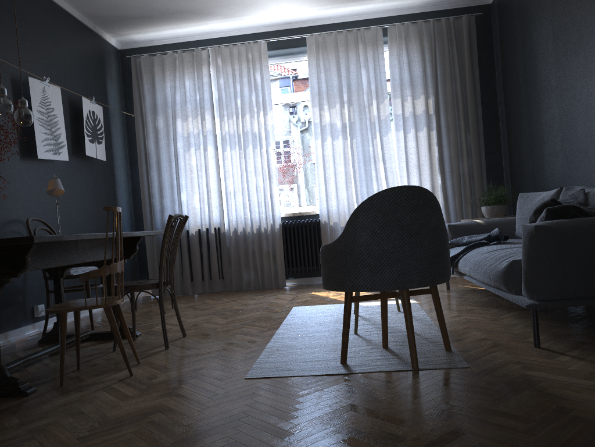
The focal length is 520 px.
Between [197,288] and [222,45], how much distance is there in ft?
9.08

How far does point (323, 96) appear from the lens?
572 cm

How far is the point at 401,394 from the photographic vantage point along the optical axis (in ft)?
6.46

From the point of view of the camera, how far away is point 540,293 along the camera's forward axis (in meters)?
2.44

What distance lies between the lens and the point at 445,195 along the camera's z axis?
18.2 feet

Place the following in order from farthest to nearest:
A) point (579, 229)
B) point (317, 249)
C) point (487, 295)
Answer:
point (317, 249) > point (487, 295) > point (579, 229)

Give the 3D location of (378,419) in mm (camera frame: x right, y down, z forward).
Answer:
(273, 632, 1734)

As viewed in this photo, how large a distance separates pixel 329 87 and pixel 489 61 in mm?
1791

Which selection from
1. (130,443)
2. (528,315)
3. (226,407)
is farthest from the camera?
(528,315)

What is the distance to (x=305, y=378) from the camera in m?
2.28

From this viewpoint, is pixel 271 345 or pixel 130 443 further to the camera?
pixel 271 345

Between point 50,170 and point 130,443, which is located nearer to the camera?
point 130,443

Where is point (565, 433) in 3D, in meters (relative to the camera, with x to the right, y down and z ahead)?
(0.79, 0.59, 1.52)

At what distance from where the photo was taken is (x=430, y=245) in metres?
2.31

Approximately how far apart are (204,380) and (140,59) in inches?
184

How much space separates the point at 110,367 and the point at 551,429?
2154 millimetres

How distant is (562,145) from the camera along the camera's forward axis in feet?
13.5

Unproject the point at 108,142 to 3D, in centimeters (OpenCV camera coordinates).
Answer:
(-208, -98, 568)

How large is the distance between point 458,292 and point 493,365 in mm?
2235

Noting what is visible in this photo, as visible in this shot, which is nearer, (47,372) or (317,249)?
(47,372)

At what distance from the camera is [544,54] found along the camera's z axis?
432cm

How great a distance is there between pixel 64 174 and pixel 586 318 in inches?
170

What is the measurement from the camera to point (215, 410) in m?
1.97
